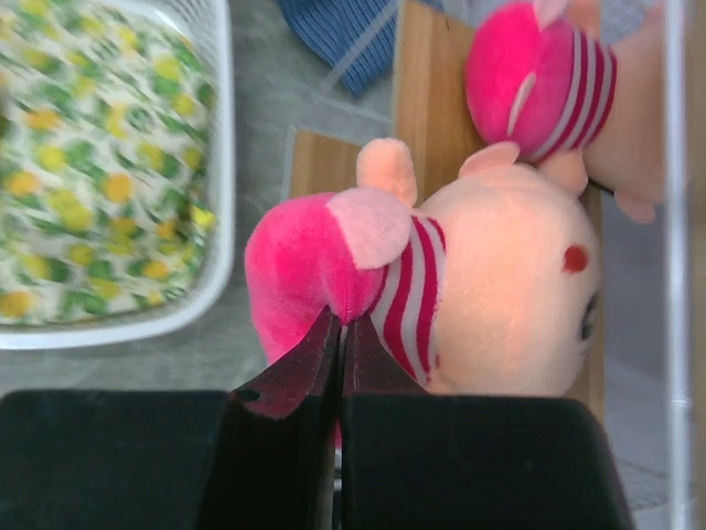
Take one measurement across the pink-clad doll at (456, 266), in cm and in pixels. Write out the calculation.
Real size ≈ 13.8 cm
Edge pixels: (245, 261), (598, 271)
Size in the image = √((598 - 245)² + (271 - 261)²) = 353 px
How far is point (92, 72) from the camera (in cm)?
35.6
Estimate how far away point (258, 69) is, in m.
0.487
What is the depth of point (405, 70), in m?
0.271
